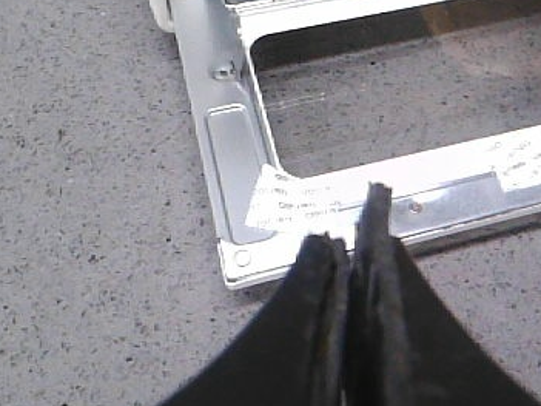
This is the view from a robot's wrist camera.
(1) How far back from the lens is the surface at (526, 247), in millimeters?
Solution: I'd say 337 mm.
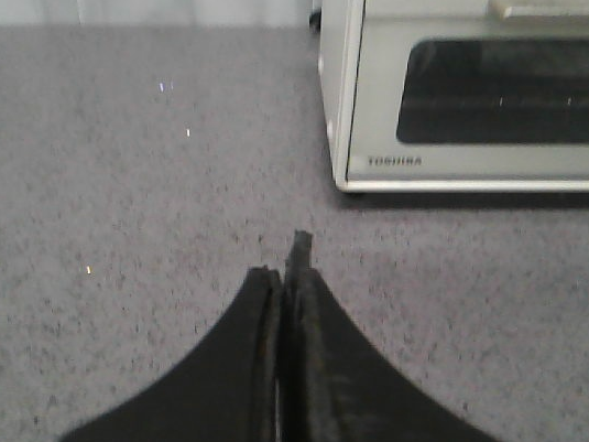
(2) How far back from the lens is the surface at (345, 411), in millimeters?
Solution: I'd say 68 mm.
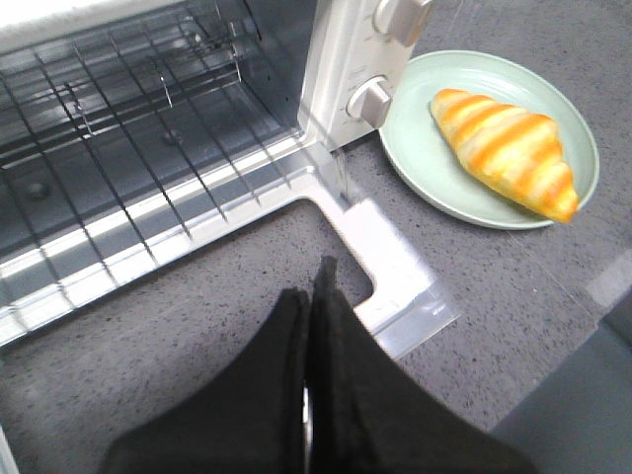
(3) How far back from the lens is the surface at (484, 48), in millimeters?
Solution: I'd say 521 mm.
